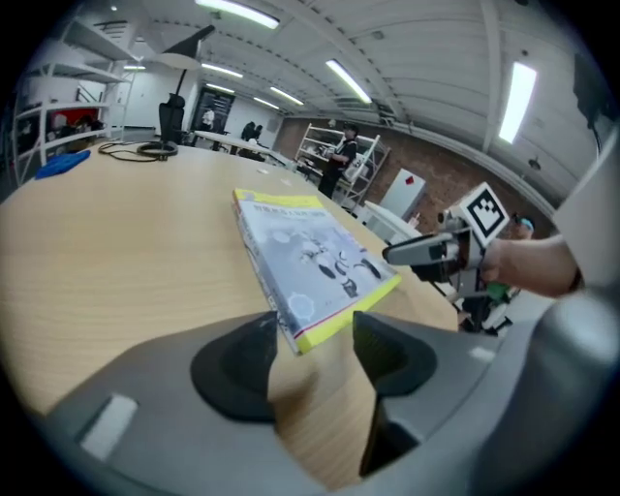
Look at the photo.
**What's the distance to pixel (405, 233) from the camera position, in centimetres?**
~99.9 cm

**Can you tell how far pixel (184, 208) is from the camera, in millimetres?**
~173 mm

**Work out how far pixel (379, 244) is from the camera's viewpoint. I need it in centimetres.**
~41.3 cm

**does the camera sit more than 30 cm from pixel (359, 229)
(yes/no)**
yes

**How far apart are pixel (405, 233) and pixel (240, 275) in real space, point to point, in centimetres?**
~116.4 cm

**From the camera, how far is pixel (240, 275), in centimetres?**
~13.5 cm

